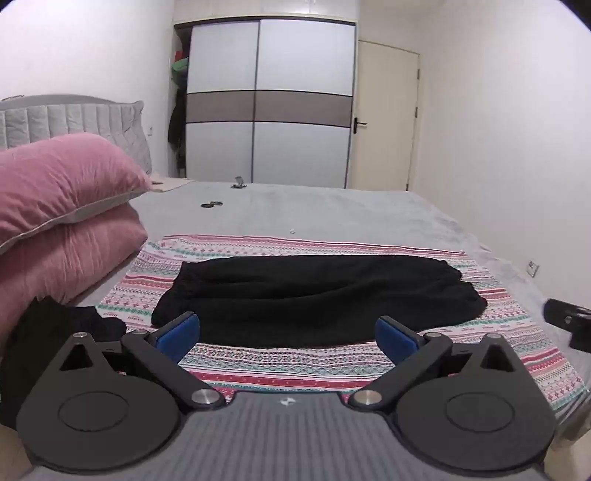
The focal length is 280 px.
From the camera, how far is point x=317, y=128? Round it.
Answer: roughly 216 centimetres
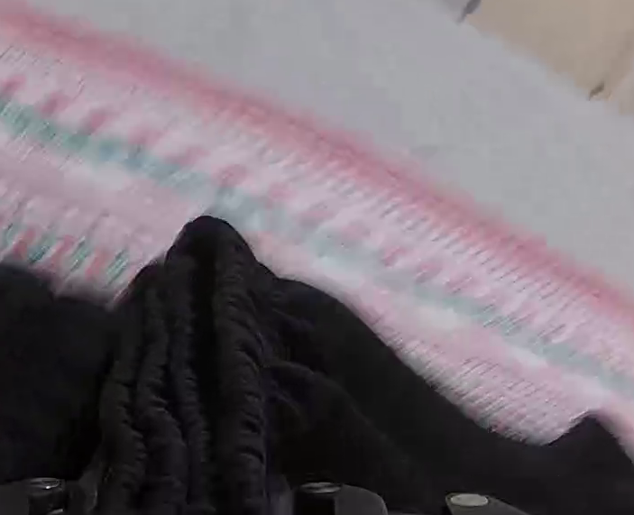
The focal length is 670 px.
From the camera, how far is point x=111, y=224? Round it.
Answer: roughly 30 centimetres
